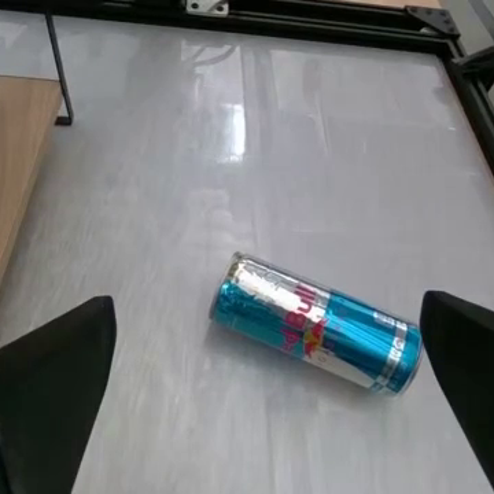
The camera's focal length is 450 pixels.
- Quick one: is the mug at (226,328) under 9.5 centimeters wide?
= can't see any mug
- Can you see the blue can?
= yes
